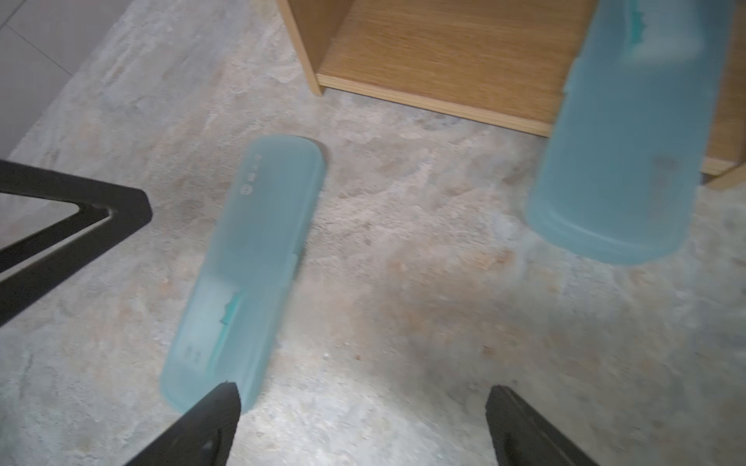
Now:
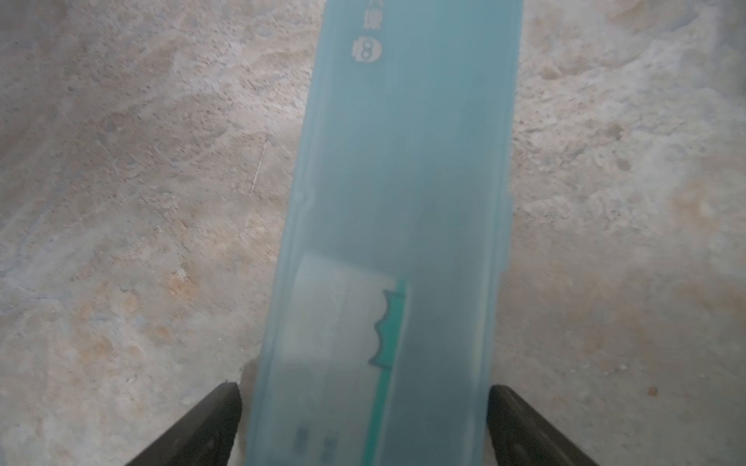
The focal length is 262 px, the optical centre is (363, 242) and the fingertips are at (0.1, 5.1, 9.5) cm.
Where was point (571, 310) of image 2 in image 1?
[328, 312]
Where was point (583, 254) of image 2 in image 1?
[339, 285]
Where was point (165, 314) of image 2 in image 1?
[156, 298]
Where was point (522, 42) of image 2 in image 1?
[329, 179]
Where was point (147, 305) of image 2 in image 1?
[150, 293]
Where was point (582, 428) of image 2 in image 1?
[321, 372]
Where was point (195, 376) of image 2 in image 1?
[161, 327]
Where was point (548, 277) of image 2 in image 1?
[321, 295]
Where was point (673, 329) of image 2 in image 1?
[375, 327]
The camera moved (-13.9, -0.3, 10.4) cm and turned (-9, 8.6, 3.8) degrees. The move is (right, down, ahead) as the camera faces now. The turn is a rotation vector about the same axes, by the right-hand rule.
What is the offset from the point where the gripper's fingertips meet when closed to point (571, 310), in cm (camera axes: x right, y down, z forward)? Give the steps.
Same point in image 1: (328, 312)
Lens distortion: small
Without the rotation = (328, 312) rotated by (9, -8.6, -3.8) degrees = (292, 274)
Shift in x = 292 − 571 = -279 px
Pixels from centre = 292 − 363 = -71 px
Depth = (focal length × move right − pixels from centre × move ahead) / shift = (262 × (-13.9) − (-71) × 10.4) / (-279) = (-3641.8 − (-738.4)) / (-279) = -2903.4 / (-279) = 10.4 cm
Right of the camera ≈ 8.3 cm
Down from the camera ≈ 2.5 cm
Offset = (right, down, depth) − fingertips = (8.3, 2.5, 10.4) − (0.1, 5.1, 9.5) = (8.2, -2.6, 0.9) cm
Between the fingers? no
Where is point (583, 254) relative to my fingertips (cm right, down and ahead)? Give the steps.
Same point in image 1: (339, 285)
Lens distortion: small
Without the rotation = (339, 285) rotated by (9, -8.6, -3.8) degrees = (301, 247)
Shift in x = 301 − 583 = -282 px
Pixels from centre = 301 − 363 = -62 px
Depth = (focal length × move right − pixels from centre × move ahead) / shift = (262 × (-13.9) − (-62) × 10.4) / (-282) = (-3641.8 − (-644.8)) / (-282) = -2997 / (-282) = 10.6 cm
Right of the camera = (x − centre x) × depth / focal length = (583 − 363) × 10.6 / 262 = 8.9 cm
Down from the camera = (y − centre y) × depth / focal length = (254 − 242) × 10.6 / 262 = 0.5 cm
Offset = (right, down, depth) − fingertips = (8.9, 0.5, 10.6) − (0.1, 5.1, 9.5) = (8.8, -4.6, 1.1) cm
Between the fingers? no
